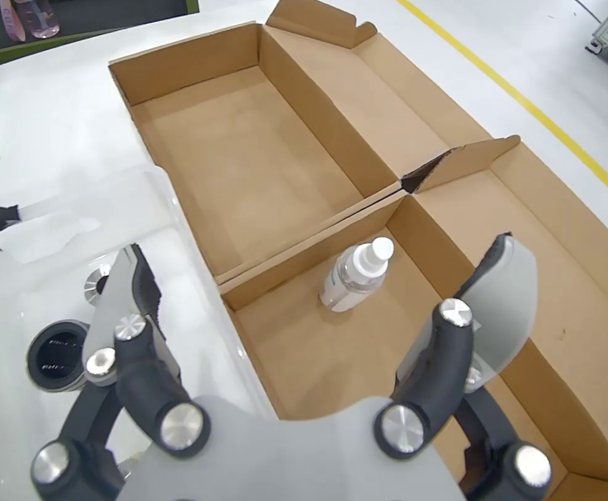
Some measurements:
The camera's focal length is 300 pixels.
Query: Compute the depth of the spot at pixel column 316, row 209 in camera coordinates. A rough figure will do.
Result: Maybe 14 inches.
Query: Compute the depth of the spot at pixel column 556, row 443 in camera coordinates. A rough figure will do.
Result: Maybe 11 inches.
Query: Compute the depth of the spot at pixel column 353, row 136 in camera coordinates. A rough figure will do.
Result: Maybe 13 inches.
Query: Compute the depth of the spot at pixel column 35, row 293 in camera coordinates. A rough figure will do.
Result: Maybe 12 inches.
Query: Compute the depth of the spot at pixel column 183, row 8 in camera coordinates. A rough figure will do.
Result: Maybe 31 inches.
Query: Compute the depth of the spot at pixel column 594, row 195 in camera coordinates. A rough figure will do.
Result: Maybe 52 inches.
